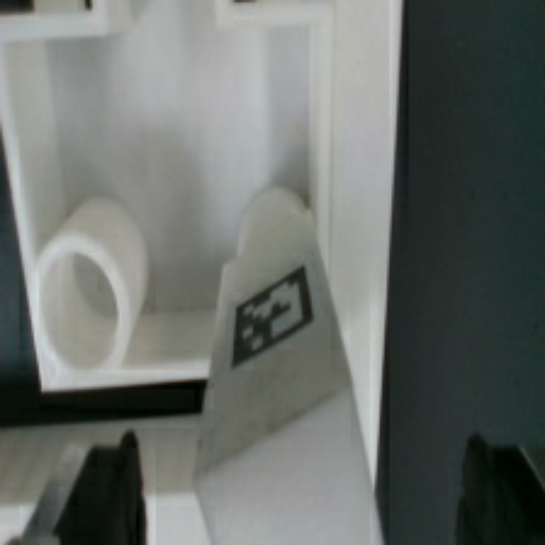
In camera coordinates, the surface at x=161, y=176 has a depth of 15 cm.
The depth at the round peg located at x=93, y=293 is 16 cm.
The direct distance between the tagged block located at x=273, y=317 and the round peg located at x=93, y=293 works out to 10 cm.
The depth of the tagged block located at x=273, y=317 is 9 cm.
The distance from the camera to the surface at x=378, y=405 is 14 cm.
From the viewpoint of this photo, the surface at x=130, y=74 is 14 cm away.
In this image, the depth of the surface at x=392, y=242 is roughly 16 cm.
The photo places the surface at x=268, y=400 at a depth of 8 cm.
